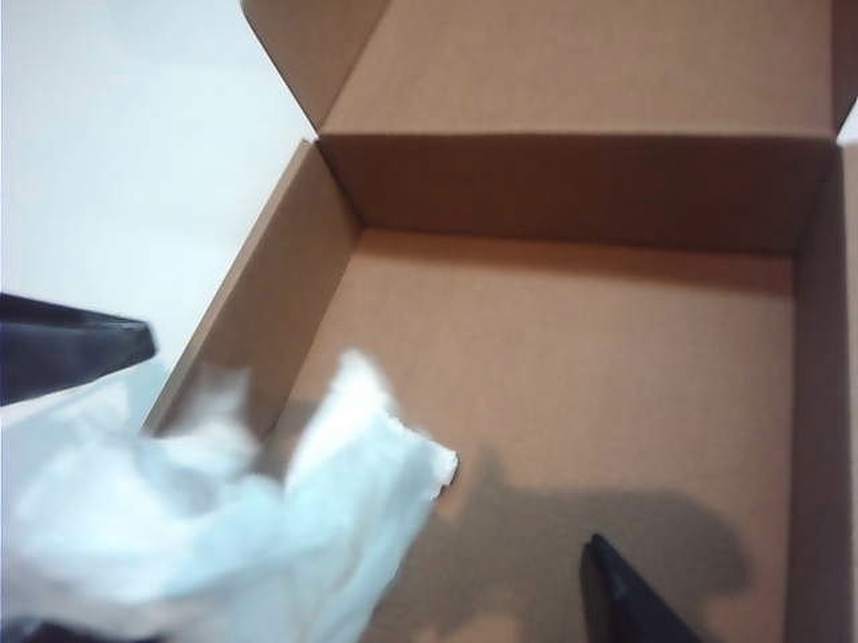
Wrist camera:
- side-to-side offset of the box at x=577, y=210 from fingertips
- Measured left/right from the fingertips, the box sits 62mm right.
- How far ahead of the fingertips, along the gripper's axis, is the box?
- Projected onto the approach axis, the distance from the fingertips to the box comes to 174mm.
